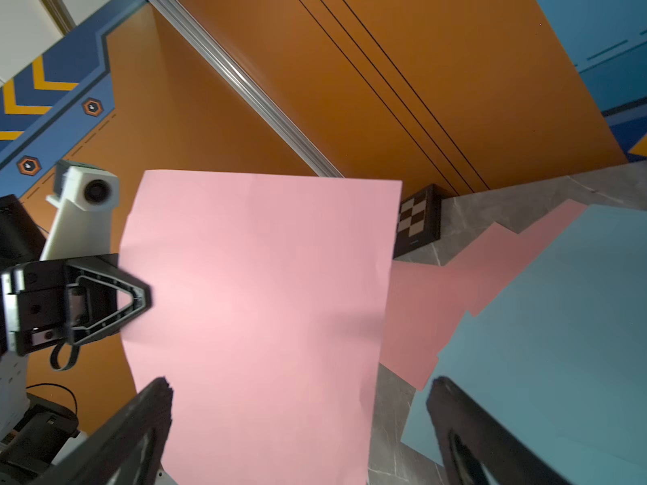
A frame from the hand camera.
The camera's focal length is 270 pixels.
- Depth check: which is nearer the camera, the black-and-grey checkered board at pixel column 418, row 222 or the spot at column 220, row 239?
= spot at column 220, row 239
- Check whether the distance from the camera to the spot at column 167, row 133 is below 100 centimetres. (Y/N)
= Y
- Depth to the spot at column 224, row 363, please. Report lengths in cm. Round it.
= 18
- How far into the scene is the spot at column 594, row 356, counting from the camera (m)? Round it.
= 0.31
